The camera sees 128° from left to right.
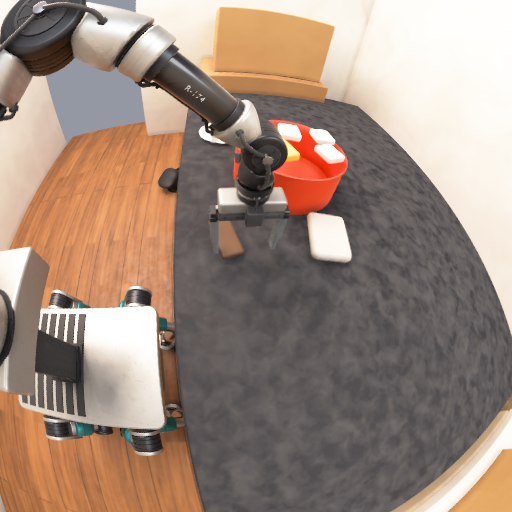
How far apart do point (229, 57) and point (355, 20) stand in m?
1.53

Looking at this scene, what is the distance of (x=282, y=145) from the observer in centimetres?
29.8

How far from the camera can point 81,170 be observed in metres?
1.72

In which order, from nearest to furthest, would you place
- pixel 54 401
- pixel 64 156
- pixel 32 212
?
pixel 54 401 → pixel 32 212 → pixel 64 156

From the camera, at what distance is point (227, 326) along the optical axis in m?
0.48

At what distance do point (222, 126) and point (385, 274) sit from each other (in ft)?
1.96

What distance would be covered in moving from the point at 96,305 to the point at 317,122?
167.1 cm

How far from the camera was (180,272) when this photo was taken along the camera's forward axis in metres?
0.54

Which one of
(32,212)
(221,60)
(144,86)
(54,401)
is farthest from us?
(32,212)

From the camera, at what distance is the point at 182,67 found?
190mm

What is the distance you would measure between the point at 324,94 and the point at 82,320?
187.2 centimetres

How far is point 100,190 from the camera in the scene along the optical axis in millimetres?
1598

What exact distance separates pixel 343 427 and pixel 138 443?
0.55 m

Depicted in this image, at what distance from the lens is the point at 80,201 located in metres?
1.51

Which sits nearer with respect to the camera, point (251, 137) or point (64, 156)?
point (251, 137)

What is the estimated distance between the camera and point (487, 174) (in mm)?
788

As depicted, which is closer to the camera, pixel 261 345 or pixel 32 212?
pixel 261 345

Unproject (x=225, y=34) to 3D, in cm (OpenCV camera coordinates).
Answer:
(-18.7, -136.0, 93.4)

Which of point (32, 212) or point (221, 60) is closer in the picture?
point (221, 60)

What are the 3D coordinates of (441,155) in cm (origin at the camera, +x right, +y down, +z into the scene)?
(127.1, -68.9, 110.5)

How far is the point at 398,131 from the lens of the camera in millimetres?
1445

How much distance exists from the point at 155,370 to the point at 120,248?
43.08 inches

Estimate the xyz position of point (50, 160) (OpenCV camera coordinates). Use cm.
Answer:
(-231.9, -107.8, 169.2)
